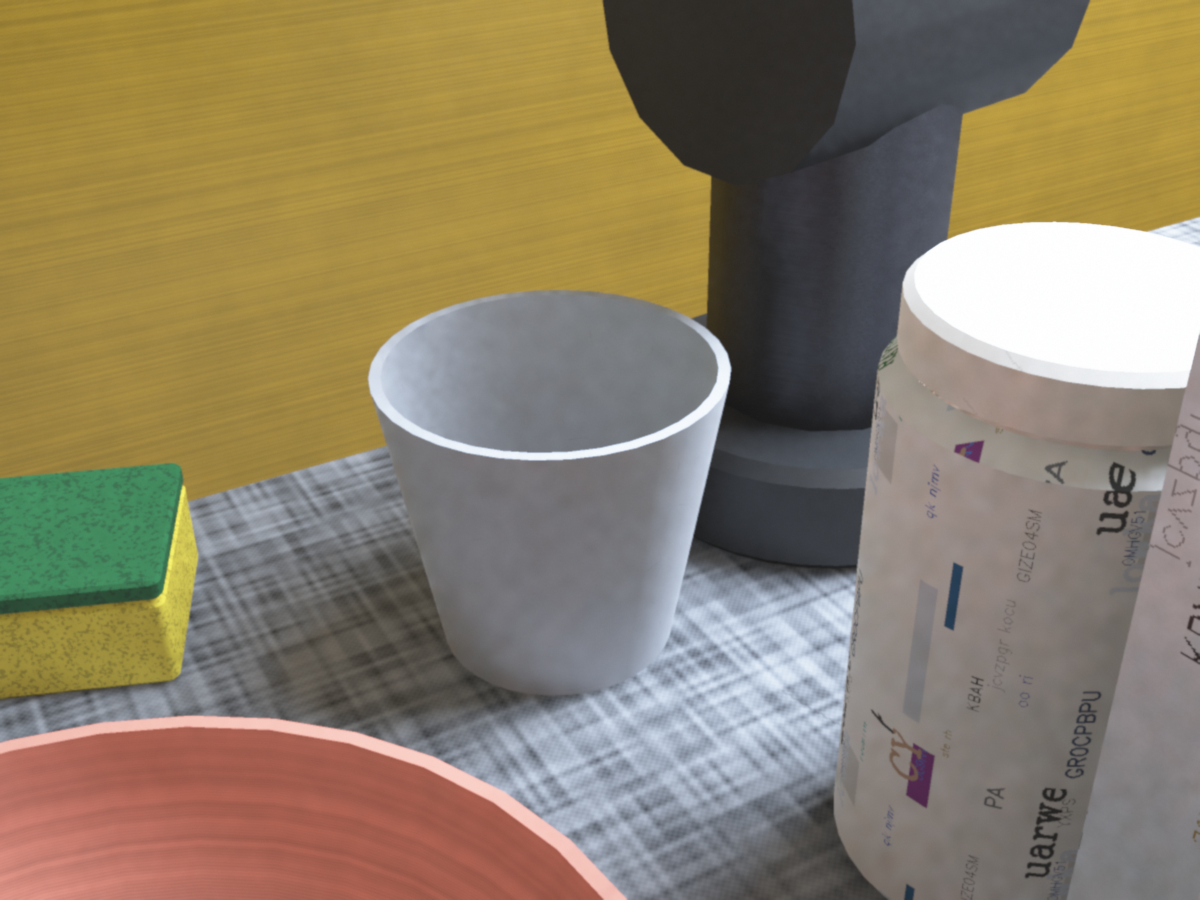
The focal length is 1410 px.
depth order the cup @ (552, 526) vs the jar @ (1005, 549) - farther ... The cup.
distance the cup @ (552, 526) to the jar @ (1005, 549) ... 11.9 cm.
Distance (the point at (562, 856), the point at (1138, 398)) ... 12.2 cm.
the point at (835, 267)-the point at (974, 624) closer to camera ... The point at (974, 624).
